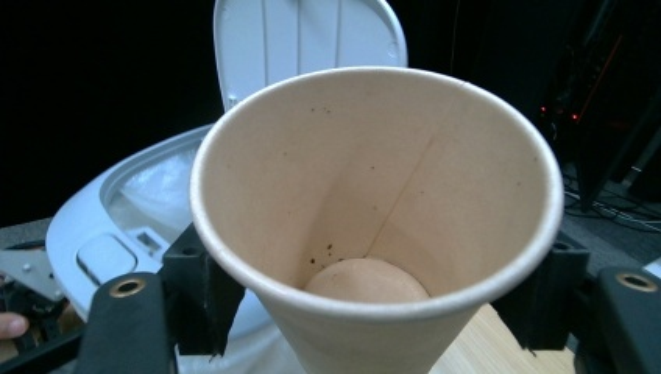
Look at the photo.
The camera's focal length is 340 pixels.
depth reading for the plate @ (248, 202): no plate visible
the tan paper cup @ (374, 211) camera range: 14.2 cm
direct distance point (417, 254)–point (568, 108): 201.4 cm
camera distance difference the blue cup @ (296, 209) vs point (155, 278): not in this picture
